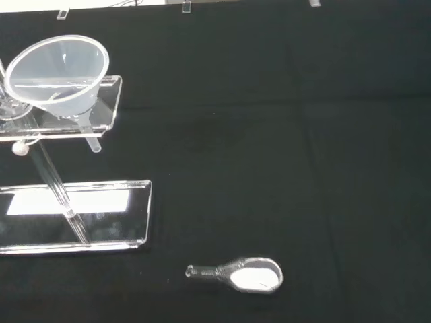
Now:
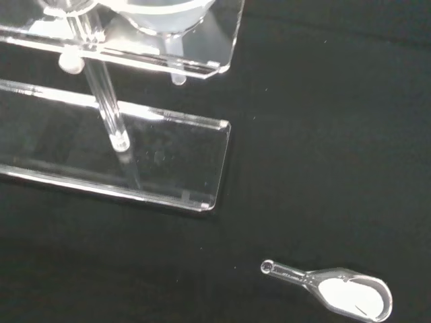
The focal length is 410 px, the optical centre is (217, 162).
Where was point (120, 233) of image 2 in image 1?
[77, 275]
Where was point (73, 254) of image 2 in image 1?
[42, 298]
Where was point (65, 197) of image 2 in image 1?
[31, 259]
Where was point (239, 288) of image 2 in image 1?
[173, 292]
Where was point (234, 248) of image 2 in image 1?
[166, 266]
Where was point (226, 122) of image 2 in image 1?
[148, 181]
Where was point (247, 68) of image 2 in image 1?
[160, 142]
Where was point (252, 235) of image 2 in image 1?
[178, 254]
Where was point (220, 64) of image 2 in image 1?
[107, 125]
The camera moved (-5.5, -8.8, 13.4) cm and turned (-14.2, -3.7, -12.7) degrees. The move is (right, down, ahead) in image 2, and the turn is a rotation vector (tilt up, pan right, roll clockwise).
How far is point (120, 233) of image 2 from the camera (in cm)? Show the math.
Same point in image 1: (77, 275)
Lens distortion: small
Without the rotation = (77, 275) rotated by (14.2, 3.7, 12.7) degrees = (100, 141)
Parallax in y = 141 − 233 = -92 px
Pixels from centre = 141 − 162 = -21 px
Depth = (focal length × move down − pixels from centre × move ahead) / parallax = (410 × (-8.8) − (-21) × 13.4) / (-92) = (-3608 − (-281.4)) / (-92) = -3326.6 / (-92) = 36.2 cm
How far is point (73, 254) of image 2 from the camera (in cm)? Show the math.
Same point in image 1: (42, 298)
Lens distortion: small
Without the rotation = (42, 298) rotated by (14.2, 3.7, 12.7) degrees = (65, 155)
Parallax in y = 155 − 254 = -99 px
Pixels from centre = 155 − 162 = -7 px
Depth = (focal length × move down − pixels from centre × move ahead) / parallax = (410 × (-8.8) − (-7) × 13.4) / (-99) = (-3608 − (-93.8)) / (-99) = -3514.2 / (-99) = 35.5 cm
